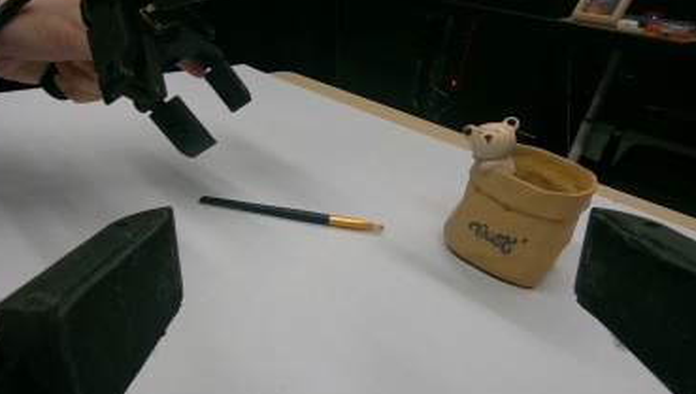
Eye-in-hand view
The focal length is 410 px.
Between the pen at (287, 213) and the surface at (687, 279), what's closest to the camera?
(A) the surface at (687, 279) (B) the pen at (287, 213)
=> A
